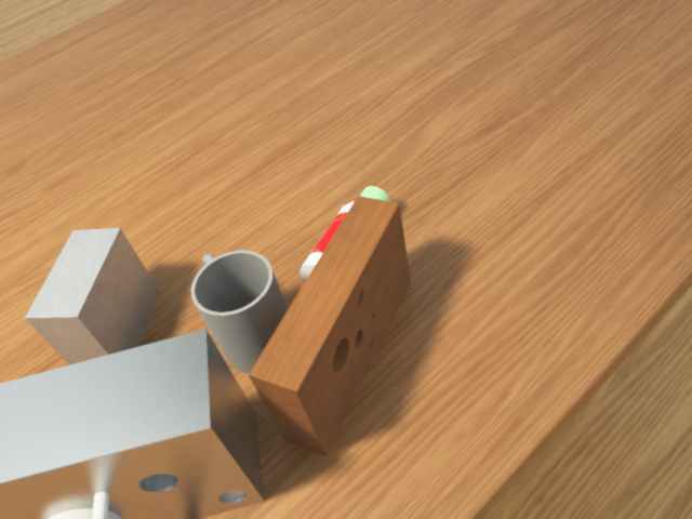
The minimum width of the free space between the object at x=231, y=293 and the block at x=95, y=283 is 70 mm.
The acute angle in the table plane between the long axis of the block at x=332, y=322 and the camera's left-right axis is 65°.
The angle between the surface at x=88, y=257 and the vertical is 90°.
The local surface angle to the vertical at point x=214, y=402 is 1°.
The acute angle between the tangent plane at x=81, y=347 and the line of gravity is 0°.
